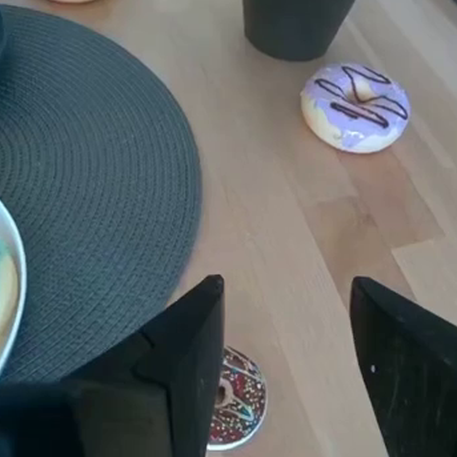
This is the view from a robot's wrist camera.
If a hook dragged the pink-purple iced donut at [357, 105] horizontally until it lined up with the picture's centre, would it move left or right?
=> Left
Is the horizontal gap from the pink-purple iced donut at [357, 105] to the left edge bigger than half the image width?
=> Yes
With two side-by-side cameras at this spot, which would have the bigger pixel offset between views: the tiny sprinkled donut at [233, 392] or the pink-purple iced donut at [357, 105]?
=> The tiny sprinkled donut
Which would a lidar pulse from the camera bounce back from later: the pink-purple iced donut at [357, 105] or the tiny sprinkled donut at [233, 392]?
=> The pink-purple iced donut
